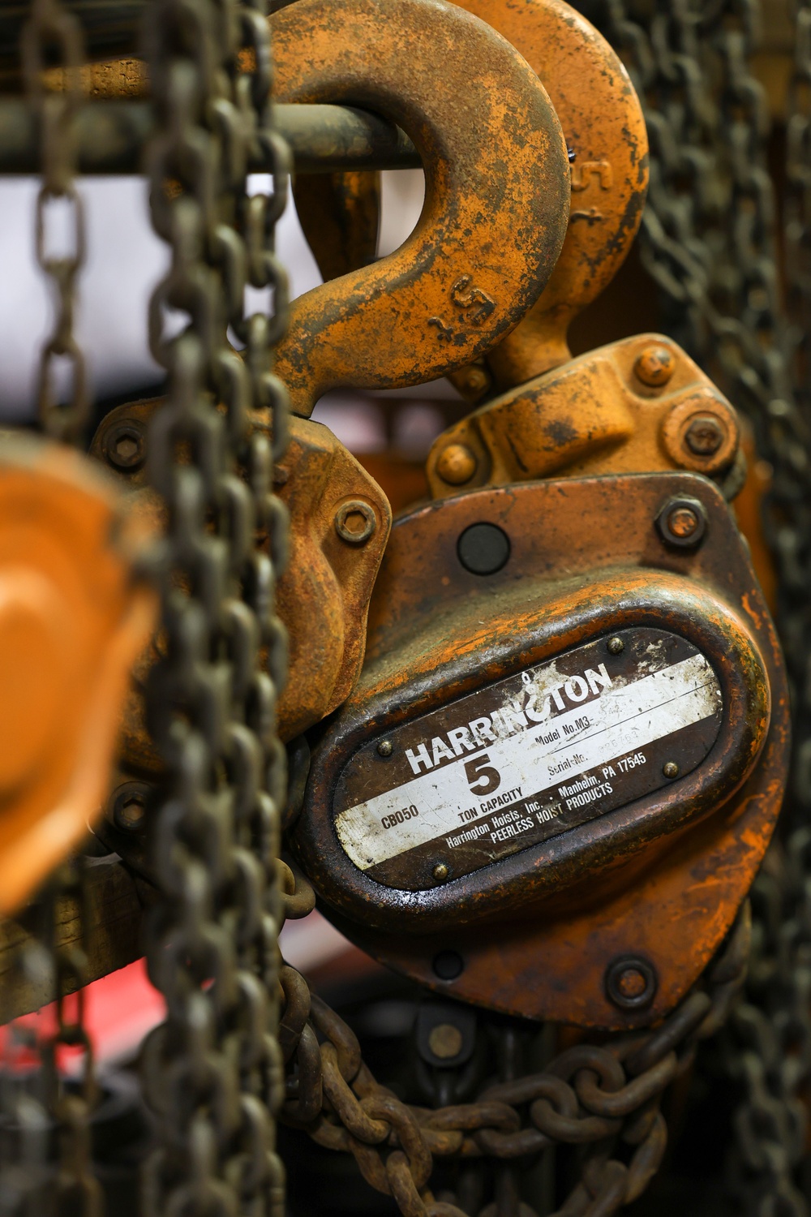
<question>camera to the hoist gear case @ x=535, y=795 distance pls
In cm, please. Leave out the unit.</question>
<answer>60.7</answer>
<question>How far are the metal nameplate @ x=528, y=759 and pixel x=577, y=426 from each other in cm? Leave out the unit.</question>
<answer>12.8</answer>
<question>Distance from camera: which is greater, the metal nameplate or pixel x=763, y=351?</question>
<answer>pixel x=763, y=351</answer>
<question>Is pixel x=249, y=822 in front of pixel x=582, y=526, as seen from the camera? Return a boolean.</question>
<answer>true</answer>
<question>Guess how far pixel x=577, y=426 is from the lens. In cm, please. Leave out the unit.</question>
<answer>64.1</answer>
